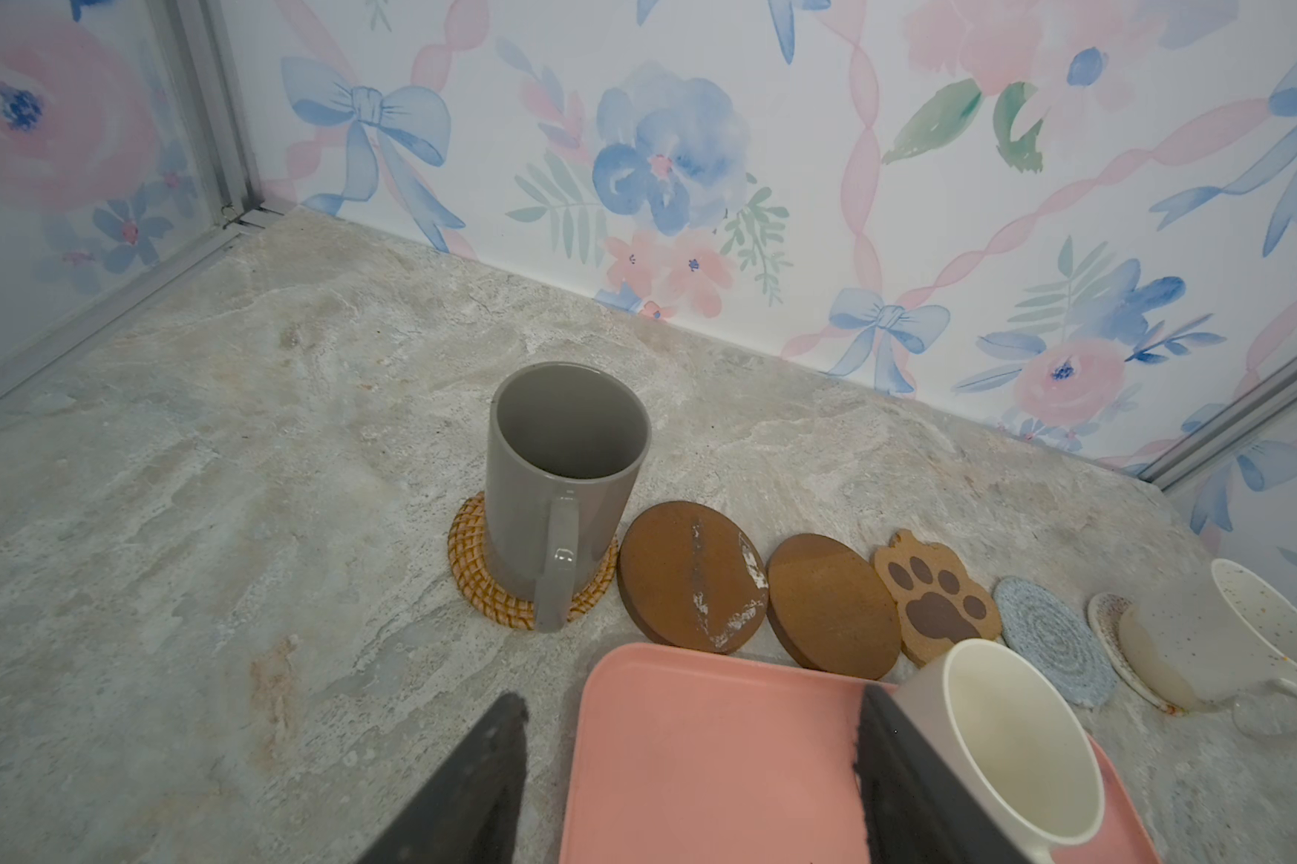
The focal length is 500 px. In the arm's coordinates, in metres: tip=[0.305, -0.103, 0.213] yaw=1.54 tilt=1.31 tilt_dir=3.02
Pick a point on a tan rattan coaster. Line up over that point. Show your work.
Tan rattan coaster: at (477, 562)
Going straight down, the gripper lands: below the image
Offset right in the image ≈ -0.064 m
Offset up in the image ≈ 0.142 m
Image right, in the arm's axes = (cos(yaw), sin(yaw)) = (cos(1.54), sin(1.54)) = (0.031, 1.000)
Image up, in the arm's axes = (-sin(yaw), cos(yaw)) = (-1.000, 0.031)
Move = offset right × image right + offset up × image up = -0.064 × (0.031, 1.000) + 0.142 × (-1.000, 0.031) = (-0.144, -0.060) m
Target = tip + move = (0.305, -0.103) + (-0.144, -0.060) = (0.161, -0.163) m
Length of the move = √((-0.144)² + (-0.060)²) = 0.156 m
Already lined up (within 0.02 m)? 0.156 ≥ 0.02, so no
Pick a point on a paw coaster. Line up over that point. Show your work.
Paw coaster: at (935, 599)
Going straight down, the gripper lands: below the image
Offset right in the image ≈ 0.291 m
Offset up in the image ≈ 0.181 m
Image right, in the arm's axes = (cos(yaw), sin(yaw)) = (cos(1.54), sin(1.54)) = (0.031, 1.000)
Image up, in the arm's axes = (-sin(yaw), cos(yaw)) = (-1.000, 0.031)
Move = offset right × image right + offset up × image up = 0.291 × (0.031, 1.000) + 0.181 × (-1.000, 0.031) = (-0.172, 0.297) m
Target = tip + move = (0.305, -0.103) + (-0.172, 0.297) = (0.133, 0.194) m
Length of the move = √((-0.172)² + 0.297²) = 0.343 m
Already lined up (within 0.02 m)? 0.343 ≥ 0.02, so no
